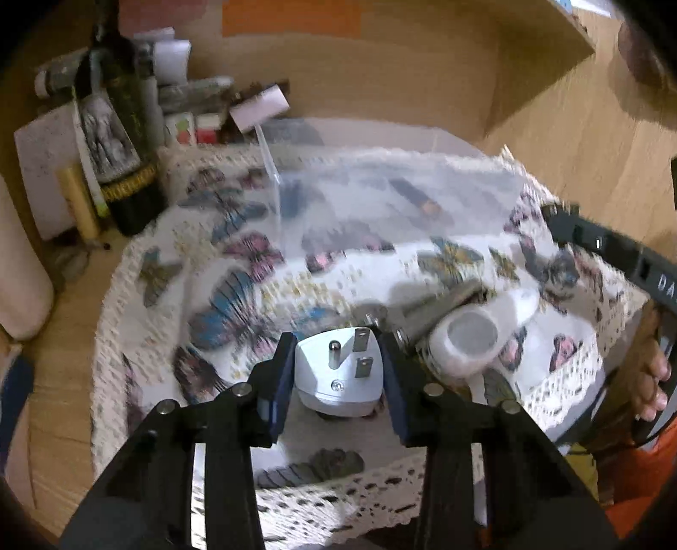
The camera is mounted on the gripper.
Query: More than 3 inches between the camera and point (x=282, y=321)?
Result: yes
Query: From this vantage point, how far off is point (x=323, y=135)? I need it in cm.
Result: That's 28.7 centimetres.
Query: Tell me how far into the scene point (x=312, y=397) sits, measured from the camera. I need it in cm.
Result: Close to 9.8 centimetres.
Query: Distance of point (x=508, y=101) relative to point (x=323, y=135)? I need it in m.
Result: I get 0.410 metres.
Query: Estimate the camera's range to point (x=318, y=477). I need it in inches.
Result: Somewhere near 3.9 inches.
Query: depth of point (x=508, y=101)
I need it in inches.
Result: Close to 14.1 inches.
